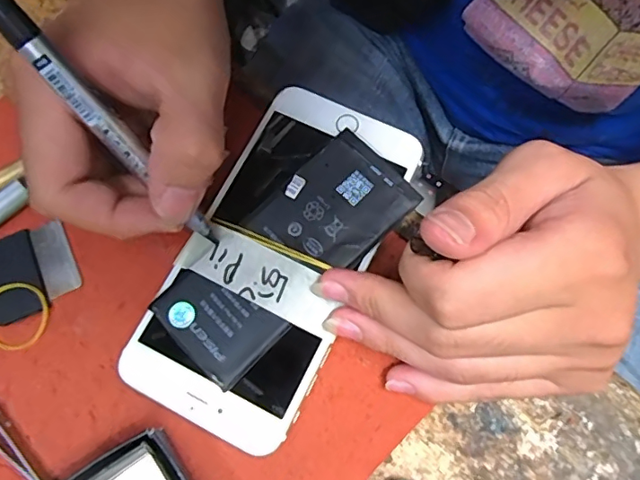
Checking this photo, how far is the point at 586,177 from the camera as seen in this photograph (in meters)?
0.181

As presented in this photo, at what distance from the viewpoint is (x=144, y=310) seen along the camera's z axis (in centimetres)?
22.2

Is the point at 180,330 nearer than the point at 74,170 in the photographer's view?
No

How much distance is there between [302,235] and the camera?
223 millimetres

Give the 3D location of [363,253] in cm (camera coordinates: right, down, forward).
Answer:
(1.8, 0.6, 22.1)

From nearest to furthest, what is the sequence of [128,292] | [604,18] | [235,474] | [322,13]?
[235,474] → [128,292] → [604,18] → [322,13]

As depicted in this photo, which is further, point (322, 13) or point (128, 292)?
point (322, 13)

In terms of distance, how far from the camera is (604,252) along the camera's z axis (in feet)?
0.525

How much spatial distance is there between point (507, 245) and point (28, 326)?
0.658 ft

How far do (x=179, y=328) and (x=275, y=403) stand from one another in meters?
0.050

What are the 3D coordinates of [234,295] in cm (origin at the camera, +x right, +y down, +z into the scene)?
(-3.6, 2.4, 21.6)

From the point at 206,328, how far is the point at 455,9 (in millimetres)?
263

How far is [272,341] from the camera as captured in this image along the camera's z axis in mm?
210

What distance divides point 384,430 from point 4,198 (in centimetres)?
19.9

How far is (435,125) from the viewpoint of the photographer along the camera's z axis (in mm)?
425

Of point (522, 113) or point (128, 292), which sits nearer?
point (128, 292)

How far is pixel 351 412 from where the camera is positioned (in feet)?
0.693

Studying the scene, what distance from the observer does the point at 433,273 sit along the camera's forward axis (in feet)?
0.550

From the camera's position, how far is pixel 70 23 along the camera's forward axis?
0.180 metres

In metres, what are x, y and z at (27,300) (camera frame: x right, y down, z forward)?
(-0.130, 0.027, 0.225)

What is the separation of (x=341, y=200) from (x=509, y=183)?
7.6 cm

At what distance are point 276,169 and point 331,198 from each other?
0.097 feet

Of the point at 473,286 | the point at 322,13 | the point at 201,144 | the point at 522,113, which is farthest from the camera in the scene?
the point at 322,13
